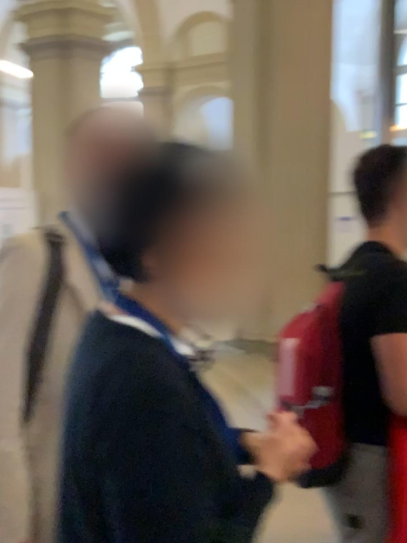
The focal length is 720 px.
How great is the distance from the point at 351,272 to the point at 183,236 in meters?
0.93

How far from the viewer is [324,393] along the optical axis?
1675 millimetres

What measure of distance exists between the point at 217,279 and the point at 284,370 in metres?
0.96

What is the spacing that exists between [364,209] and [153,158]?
105 centimetres

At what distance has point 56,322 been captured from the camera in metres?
1.52

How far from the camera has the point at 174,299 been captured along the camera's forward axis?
0.97m

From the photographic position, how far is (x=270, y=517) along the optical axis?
348 cm

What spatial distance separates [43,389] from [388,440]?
2.65 ft

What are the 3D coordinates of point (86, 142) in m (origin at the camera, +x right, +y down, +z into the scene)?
(-0.25, -0.28, 1.57)

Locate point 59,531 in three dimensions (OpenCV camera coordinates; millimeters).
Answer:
(-209, 378, 1036)

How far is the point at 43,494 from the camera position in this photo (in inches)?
58.8

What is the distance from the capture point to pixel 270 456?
1059 millimetres

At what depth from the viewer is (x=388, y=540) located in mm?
1625

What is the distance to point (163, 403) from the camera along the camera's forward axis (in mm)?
853

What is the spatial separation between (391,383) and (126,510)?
3.00 ft

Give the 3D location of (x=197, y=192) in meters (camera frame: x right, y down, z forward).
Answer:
(-0.01, -0.10, 0.91)

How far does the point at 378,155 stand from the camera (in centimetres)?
185

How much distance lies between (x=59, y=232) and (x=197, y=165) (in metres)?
0.72
